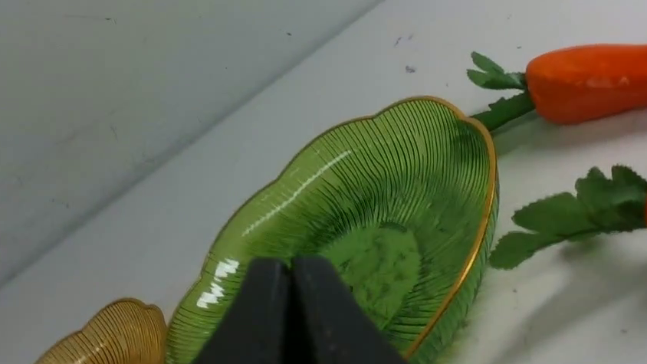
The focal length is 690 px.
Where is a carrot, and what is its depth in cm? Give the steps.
Position in the image: (587, 83)
Opposite edges: (604, 44), (609, 114)
Size in the image = √((609 - 604)² + (114 - 44)²) = 70 px
Actual size ≈ 3.9 cm
Distance = focal length × actual size / size in the image = 690 × 3.9 / 70 = 38.4 cm
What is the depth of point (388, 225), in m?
0.459
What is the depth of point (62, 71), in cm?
81.8
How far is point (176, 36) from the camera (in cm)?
80.3
